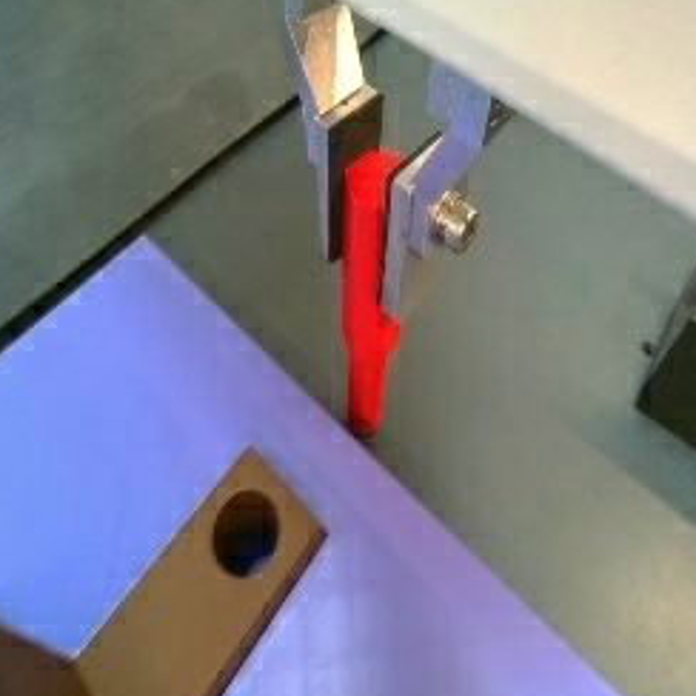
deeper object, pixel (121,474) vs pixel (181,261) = pixel (181,261)
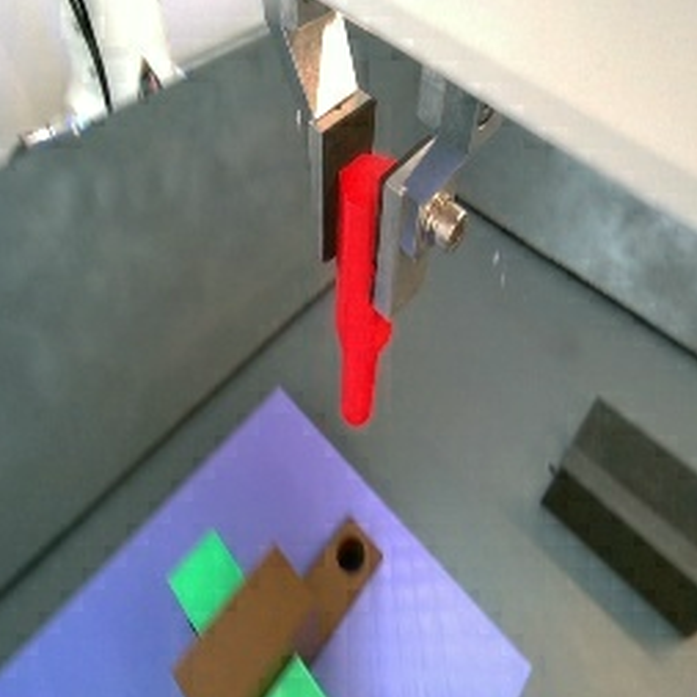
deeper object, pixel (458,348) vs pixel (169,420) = pixel (458,348)
